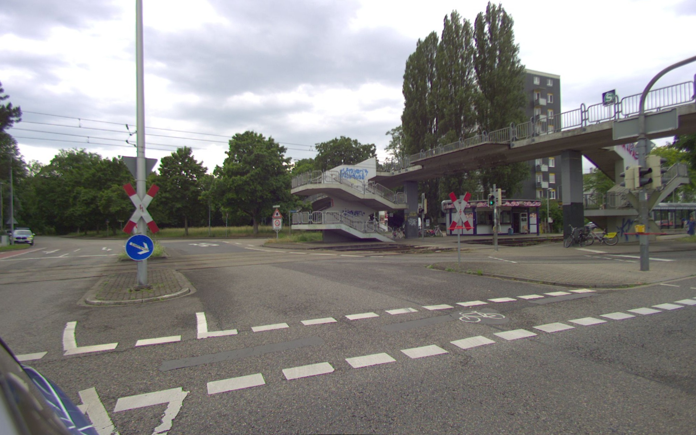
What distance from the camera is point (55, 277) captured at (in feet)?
41.3

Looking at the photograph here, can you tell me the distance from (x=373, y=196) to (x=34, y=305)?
22.1m

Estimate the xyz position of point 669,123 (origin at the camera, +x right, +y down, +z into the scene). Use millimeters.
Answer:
(8622, -2395, 9544)

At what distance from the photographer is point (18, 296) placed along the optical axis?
27.4 feet

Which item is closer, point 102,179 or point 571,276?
point 571,276

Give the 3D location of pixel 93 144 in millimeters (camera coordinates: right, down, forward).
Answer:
(-10742, -2994, 15607)

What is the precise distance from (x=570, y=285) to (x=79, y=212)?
71484 millimetres

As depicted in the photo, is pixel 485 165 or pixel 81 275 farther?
pixel 485 165

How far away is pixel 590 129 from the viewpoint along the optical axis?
1712cm

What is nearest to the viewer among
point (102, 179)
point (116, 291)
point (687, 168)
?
point (116, 291)

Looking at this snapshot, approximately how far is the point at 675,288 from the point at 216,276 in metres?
11.3

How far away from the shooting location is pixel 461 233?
34.1 meters

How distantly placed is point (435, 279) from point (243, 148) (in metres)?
40.1

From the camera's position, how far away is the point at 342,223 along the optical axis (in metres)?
28.0

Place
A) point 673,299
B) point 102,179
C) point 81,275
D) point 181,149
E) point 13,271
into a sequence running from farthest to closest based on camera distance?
1. point 102,179
2. point 181,149
3. point 13,271
4. point 81,275
5. point 673,299

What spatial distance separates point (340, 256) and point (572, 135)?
42.3 ft

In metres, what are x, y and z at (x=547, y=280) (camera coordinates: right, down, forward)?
(4.67, 1.42, 8.26)

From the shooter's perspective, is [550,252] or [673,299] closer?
[673,299]

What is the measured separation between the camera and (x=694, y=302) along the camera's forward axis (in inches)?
245

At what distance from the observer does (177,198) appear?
157 feet

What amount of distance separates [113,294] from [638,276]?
12380 millimetres

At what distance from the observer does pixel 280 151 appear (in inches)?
1918

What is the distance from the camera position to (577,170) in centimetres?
1977
